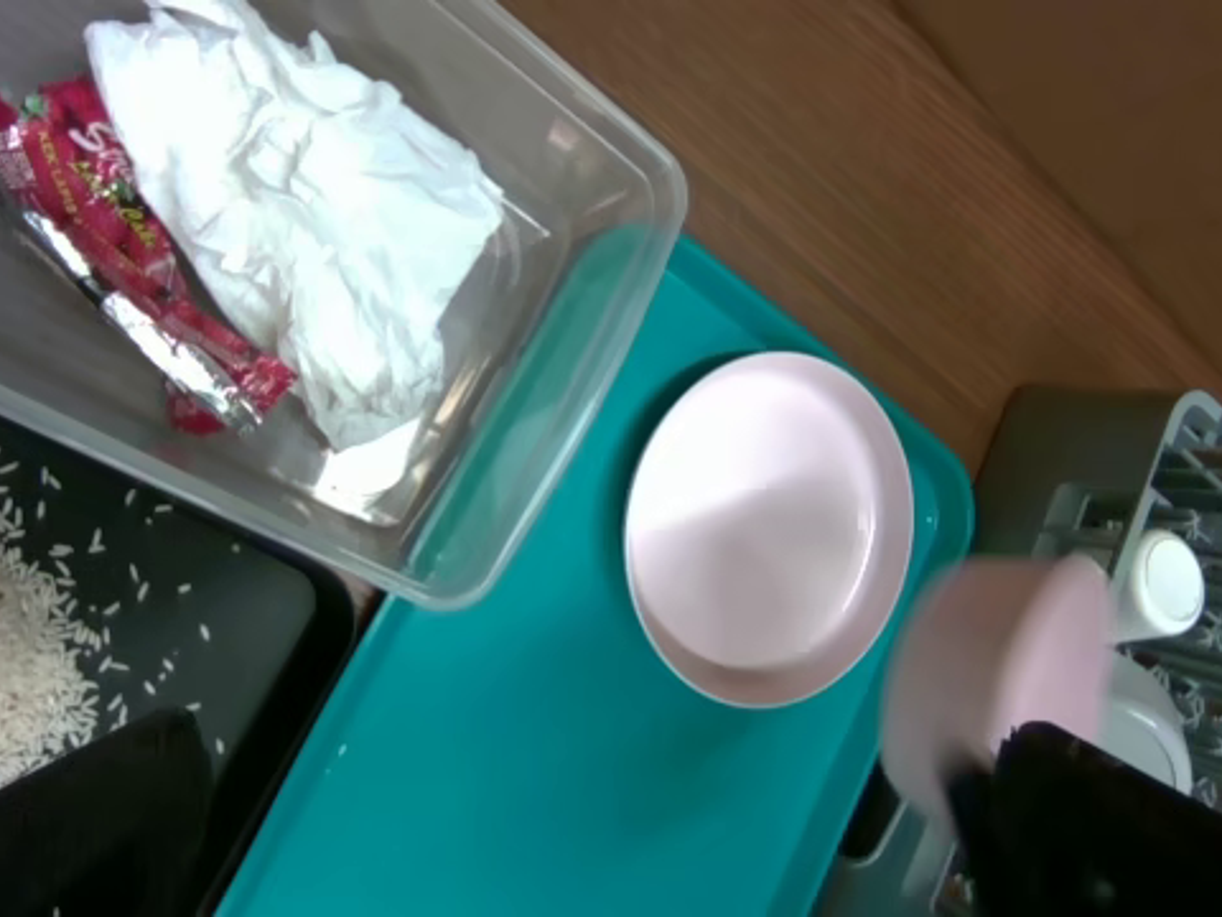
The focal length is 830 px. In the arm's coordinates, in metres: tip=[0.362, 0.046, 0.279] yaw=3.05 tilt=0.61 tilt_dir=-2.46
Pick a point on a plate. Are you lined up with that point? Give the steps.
Plate: pixel (770, 505)
Spot straight below the gripper: (322, 530)
Gap right in the image ≈ 0.240 m
Gap up in the image ≈ -0.005 m (as if seen from straight overhead; perspective puts the point's pixel above the landing spot)
Image right, in the arm's axes = (cos(yaw), sin(yaw)) = (cos(3.05), sin(3.05)) = (-0.996, 0.091)
Image up, in the arm's axes = (-sin(yaw), cos(yaw)) = (-0.091, -0.996)
Move = gap right × image right + gap up × image up = 0.240 × (-0.996, 0.091) + (-0.005) × (-0.091, -0.996) = (-0.239, 0.027) m
New position = tip + move = (0.362, 0.046) + (-0.239, 0.027) = (0.123, 0.073) m
Distance to move = √((-0.239)² + 0.027²) = 0.241 m
Lined up (within 0.02 m)? 0.241 ≥ 0.02, so no
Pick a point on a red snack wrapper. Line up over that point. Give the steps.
Red snack wrapper: pixel (47, 143)
Spot straight below the gripper: (322, 530)
Gap right in the image ≈ -0.083 m
Gap up in the image ≈ 0.130 m
Image right, in the arm's axes = (cos(yaw), sin(yaw)) = (cos(3.05), sin(3.05)) = (-0.996, 0.091)
Image up, in the arm's axes = (-sin(yaw), cos(yaw)) = (-0.091, -0.996)
Move = gap right × image right + gap up × image up = -0.083 × (-0.996, 0.091) + 0.130 × (-0.091, -0.996) = (0.071, -0.137) m
New position = tip + move = (0.362, 0.046) + (0.071, -0.137) = (0.433, -0.091) m
Distance to move = √(0.071² + (-0.137)²) = 0.154 m
Lined up before the move (within 0.02 m)? 0.154 ≥ 0.02, so no
